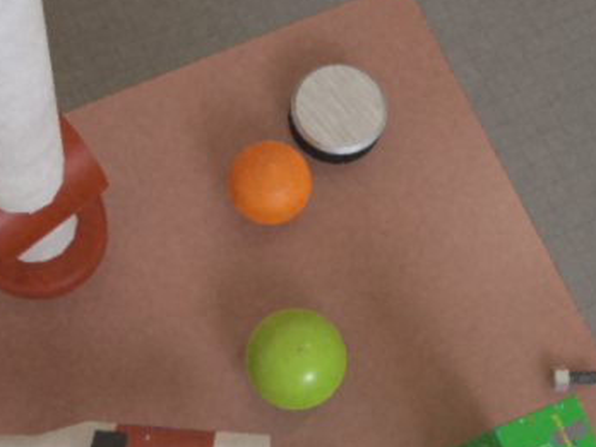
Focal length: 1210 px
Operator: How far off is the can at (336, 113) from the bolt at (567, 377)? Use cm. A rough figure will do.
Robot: 30 cm
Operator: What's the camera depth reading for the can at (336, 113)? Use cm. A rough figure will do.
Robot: 106 cm
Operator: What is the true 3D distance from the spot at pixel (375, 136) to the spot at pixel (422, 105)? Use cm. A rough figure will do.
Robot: 7 cm
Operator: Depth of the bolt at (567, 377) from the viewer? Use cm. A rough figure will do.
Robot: 103 cm
